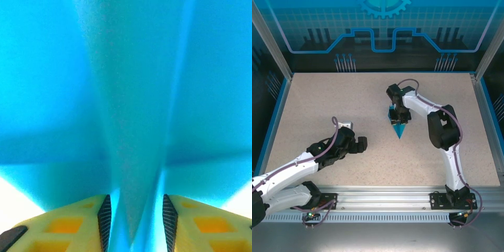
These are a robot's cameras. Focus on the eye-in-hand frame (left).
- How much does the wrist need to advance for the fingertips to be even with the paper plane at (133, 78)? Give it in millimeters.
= 20
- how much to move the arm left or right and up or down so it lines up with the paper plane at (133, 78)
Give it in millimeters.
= 2 to the left, then 52 up
